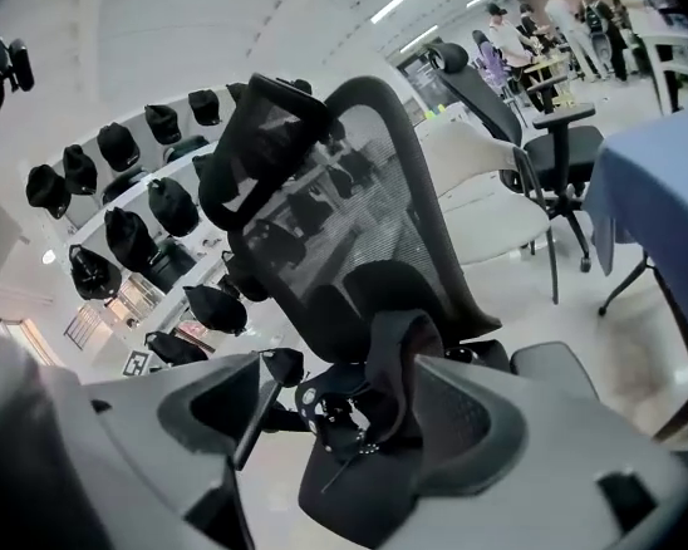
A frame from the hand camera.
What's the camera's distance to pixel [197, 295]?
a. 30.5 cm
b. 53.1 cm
b
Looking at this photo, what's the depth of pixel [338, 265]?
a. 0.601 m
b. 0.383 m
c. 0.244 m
b
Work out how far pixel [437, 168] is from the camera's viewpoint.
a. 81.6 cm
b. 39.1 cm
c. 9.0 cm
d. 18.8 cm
a
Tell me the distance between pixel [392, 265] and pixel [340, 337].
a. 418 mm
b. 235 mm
b
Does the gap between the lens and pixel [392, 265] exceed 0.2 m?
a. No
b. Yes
b
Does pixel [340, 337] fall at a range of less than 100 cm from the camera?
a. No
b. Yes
b
